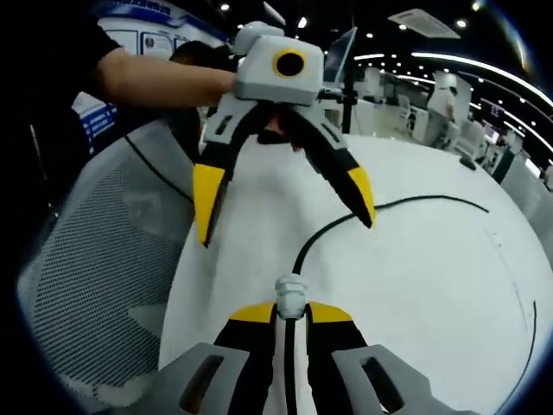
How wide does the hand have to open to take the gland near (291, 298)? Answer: 1.9 centimeters.
